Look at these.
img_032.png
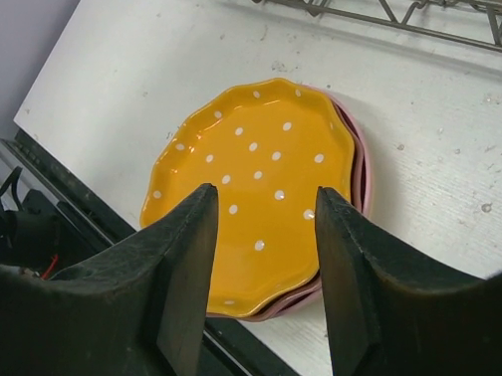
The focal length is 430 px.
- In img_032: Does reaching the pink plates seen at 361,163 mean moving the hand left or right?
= right
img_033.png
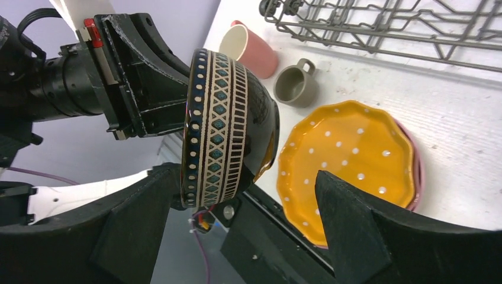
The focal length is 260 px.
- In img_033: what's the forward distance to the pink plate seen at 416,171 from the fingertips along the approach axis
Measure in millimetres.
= 72
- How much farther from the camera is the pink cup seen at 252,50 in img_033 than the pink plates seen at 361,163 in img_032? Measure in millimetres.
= 156
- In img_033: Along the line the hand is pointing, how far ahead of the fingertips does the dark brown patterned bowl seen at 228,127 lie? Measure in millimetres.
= 15
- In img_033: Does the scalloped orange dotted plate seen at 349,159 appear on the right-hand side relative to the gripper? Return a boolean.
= True
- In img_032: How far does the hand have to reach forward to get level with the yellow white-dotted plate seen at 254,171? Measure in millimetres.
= 128
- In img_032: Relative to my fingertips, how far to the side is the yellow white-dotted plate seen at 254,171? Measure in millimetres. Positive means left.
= +13
